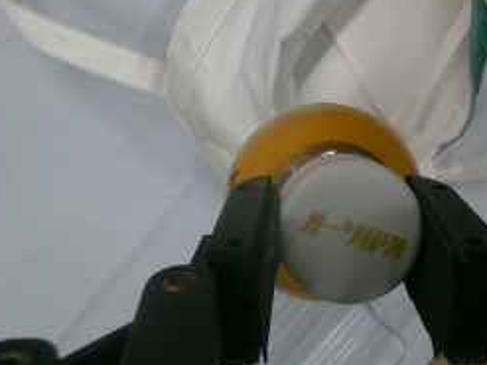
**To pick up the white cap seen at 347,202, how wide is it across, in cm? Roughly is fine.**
3cm

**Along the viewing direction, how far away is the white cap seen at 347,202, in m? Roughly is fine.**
0.09m

